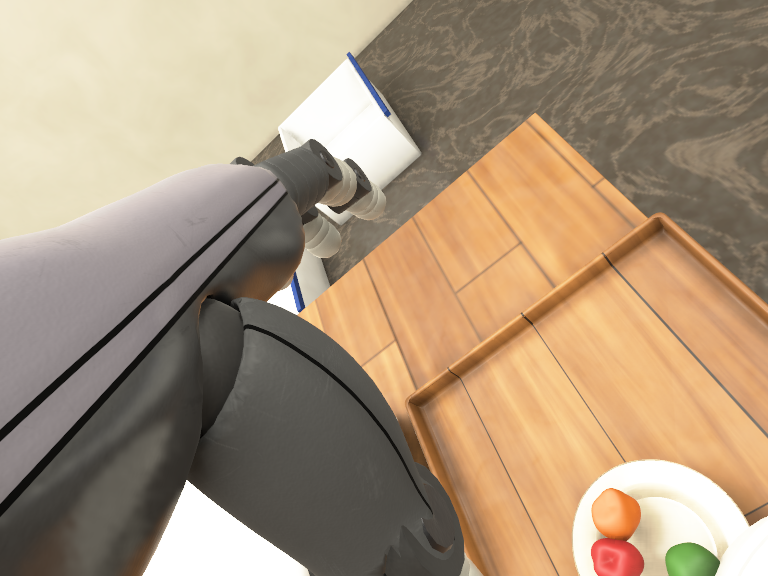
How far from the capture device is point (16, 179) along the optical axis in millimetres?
3148

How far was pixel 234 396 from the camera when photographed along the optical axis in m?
0.07

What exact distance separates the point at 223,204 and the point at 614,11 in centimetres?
242.0

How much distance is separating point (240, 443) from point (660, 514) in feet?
1.76

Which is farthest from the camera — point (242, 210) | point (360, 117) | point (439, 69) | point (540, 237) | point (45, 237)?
point (360, 117)

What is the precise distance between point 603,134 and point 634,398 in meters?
1.50

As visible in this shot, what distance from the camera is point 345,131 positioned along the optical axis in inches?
113.83

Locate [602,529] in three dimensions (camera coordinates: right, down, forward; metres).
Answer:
(0.188, 0.208, 0.475)

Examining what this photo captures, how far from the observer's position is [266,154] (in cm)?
339.9

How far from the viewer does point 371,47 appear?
3170 mm

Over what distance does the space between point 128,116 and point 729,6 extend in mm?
2868

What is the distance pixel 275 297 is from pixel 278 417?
2584 mm

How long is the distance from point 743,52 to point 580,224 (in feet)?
4.59

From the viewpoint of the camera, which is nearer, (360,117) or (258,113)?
(360,117)

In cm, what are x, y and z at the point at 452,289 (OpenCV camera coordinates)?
(10.3, 0.2, 82.9)

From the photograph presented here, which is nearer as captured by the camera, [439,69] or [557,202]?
[557,202]

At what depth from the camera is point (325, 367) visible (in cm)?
8.1

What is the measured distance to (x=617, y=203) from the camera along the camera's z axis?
0.72 m

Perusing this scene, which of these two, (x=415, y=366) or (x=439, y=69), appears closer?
(x=415, y=366)

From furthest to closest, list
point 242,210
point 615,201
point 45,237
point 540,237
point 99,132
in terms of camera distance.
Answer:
point 99,132, point 540,237, point 615,201, point 242,210, point 45,237

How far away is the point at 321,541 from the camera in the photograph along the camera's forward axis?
3.22 inches

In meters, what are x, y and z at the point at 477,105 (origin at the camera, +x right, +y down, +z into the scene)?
(0.398, -0.777, 2.346)

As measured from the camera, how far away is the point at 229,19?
2.91 m
